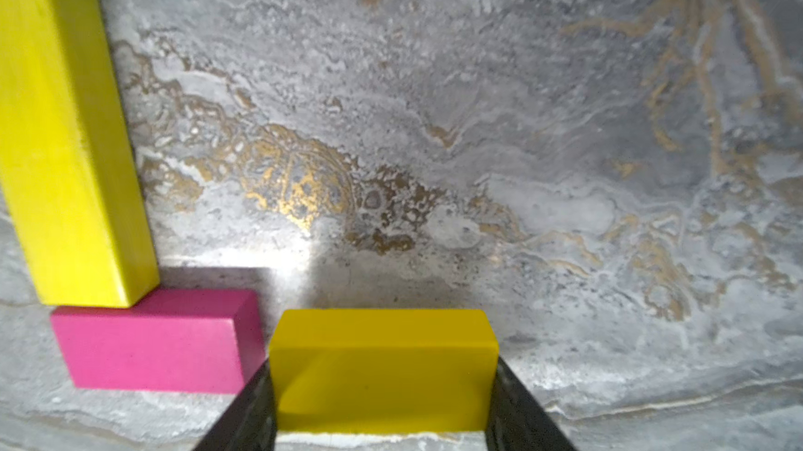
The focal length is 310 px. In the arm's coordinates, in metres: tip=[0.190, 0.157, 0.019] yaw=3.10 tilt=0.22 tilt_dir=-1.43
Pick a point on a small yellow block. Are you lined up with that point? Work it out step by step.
Small yellow block: pixel (382, 368)
Going straight down, the gripper lands at: (388, 374)
Offset right in the picture ≈ -0.001 m
Offset up in the picture ≈ 0.011 m
Picture right, in the arm's axes = (cos(yaw), sin(yaw)) = (cos(3.10), sin(3.10)) = (-0.999, 0.042)
Picture up, in the arm's axes = (-sin(yaw), cos(yaw)) = (-0.042, -0.999)
Move = offset right · picture right + offset up · picture up = -0.001 · (-0.999, 0.042) + 0.011 · (-0.042, -0.999) = (0.001, -0.011) m
Target = tip + move = (0.190, 0.157) + (0.001, -0.011) = (0.191, 0.146) m
Distance to move = √(0.001² + (-0.011)²) = 0.011 m
Lined up (within 0.02 m)? 0.011 < 0.02, so yes
